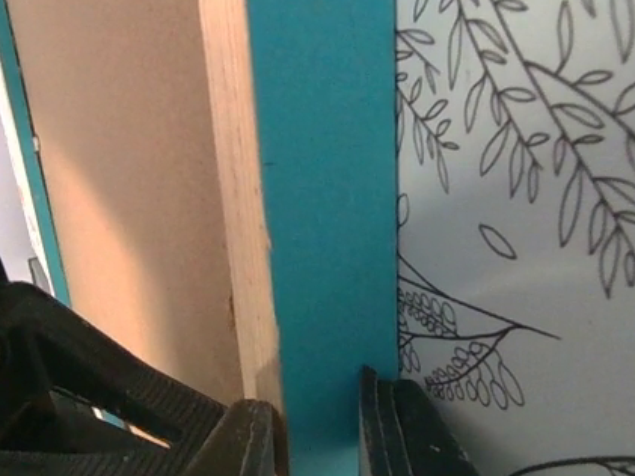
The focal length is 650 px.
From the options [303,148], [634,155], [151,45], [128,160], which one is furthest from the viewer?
[128,160]

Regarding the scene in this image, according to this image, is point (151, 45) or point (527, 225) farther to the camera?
point (151, 45)

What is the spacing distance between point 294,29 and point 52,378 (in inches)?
4.39

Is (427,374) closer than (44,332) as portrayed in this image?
Yes

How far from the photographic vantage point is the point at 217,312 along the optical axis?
13.6 centimetres

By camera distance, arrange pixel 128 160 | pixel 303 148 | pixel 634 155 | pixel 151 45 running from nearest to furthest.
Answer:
pixel 634 155, pixel 303 148, pixel 151 45, pixel 128 160

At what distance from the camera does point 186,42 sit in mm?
111

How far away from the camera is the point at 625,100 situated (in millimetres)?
55

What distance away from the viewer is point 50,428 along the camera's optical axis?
16.2cm

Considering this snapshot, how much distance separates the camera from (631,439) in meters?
0.064

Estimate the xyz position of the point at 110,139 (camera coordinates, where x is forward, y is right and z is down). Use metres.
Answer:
(0.183, -0.059, -0.028)

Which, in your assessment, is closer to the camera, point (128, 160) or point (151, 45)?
point (151, 45)

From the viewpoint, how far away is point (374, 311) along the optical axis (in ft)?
0.297

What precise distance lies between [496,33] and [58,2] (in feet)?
0.598

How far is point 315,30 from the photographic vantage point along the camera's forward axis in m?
0.072

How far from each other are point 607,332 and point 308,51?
0.043m

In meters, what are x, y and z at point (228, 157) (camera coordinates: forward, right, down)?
(0.081, -0.011, -0.010)

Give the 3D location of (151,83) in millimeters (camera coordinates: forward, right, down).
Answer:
(134, -35, -33)

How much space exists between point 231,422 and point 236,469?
1.1cm

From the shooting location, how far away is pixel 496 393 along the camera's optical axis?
0.080m

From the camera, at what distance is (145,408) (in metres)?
0.129

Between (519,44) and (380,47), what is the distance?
0.019 m

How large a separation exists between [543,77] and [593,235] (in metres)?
0.016
